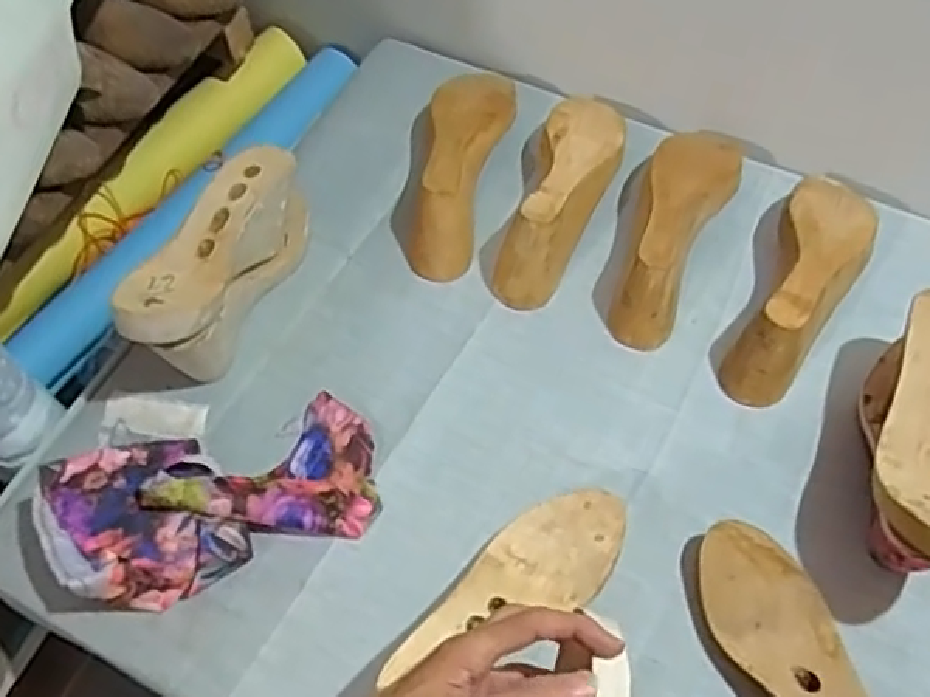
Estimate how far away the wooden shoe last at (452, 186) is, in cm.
85.5
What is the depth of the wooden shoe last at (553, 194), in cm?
82.6
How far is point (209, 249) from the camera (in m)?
0.728
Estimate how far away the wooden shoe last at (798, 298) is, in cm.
76.8
